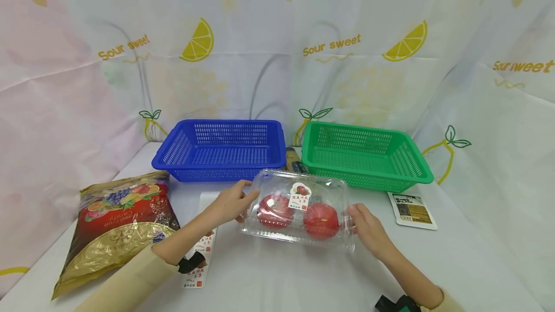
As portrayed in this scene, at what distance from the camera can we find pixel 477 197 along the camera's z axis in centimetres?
48.4

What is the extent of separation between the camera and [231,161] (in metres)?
0.66

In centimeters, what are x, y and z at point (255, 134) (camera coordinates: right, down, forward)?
(-9.4, -8.4, 71.1)

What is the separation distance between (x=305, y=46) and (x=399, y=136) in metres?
0.42

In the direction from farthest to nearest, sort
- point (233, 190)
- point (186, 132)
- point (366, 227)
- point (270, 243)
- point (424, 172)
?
point (186, 132) > point (424, 172) > point (270, 243) > point (233, 190) > point (366, 227)

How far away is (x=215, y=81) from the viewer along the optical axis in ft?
2.04

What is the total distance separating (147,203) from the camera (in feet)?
1.52

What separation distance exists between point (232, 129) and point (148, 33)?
1.146 feet

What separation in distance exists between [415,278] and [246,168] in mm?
480

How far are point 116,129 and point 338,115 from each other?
27.13 inches

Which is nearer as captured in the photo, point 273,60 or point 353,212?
point 353,212

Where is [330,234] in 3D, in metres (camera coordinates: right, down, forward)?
(0.093, 0.169, 0.396)

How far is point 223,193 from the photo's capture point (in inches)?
15.59

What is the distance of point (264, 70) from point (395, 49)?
1.230 feet

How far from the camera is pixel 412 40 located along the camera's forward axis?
1.803 ft

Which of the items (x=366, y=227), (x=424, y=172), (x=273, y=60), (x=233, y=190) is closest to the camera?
(x=366, y=227)

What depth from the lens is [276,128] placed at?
0.68 meters

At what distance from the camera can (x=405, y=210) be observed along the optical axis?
521 millimetres

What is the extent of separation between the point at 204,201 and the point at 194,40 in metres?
0.46

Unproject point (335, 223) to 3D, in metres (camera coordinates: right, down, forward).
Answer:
(0.099, 0.142, 0.387)

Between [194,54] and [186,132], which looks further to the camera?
[186,132]

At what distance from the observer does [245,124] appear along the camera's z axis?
68.8 centimetres
